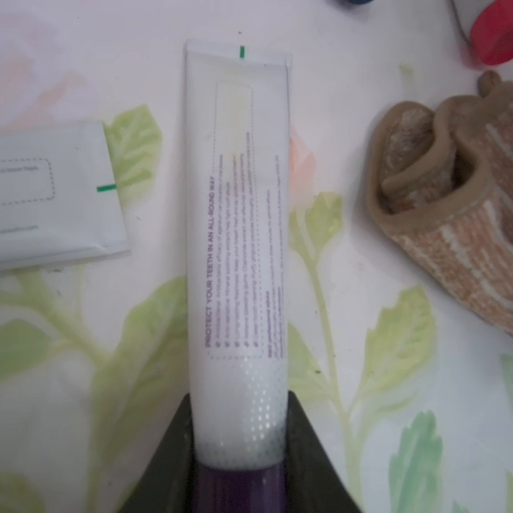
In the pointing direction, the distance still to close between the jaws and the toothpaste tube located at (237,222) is 31 millimetres.
